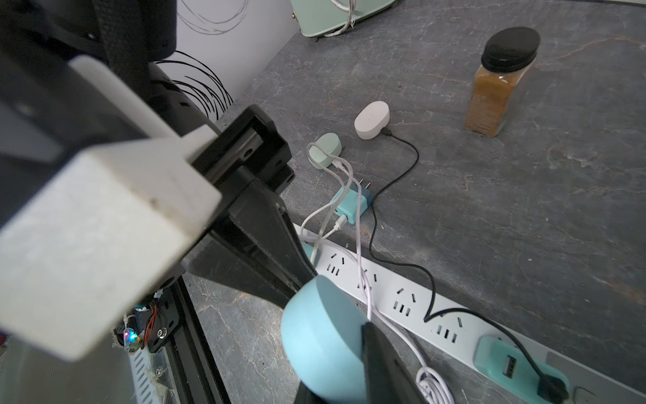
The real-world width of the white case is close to 49 millimeters.
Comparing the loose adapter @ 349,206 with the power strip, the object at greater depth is the loose adapter.
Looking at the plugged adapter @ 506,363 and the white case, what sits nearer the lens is the plugged adapter.
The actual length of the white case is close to 77 millimeters.
